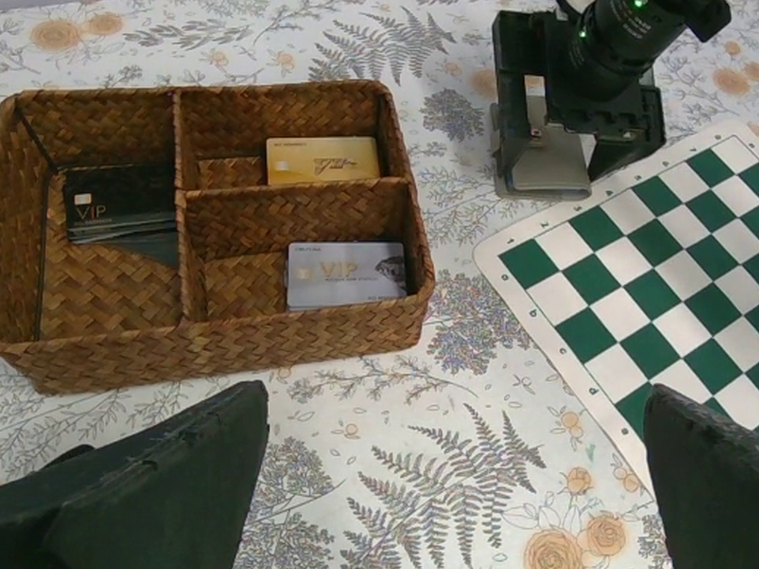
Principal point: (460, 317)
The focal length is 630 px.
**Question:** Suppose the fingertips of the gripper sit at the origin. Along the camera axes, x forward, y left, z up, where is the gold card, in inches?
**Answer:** 13.4, 4.6, 5.6

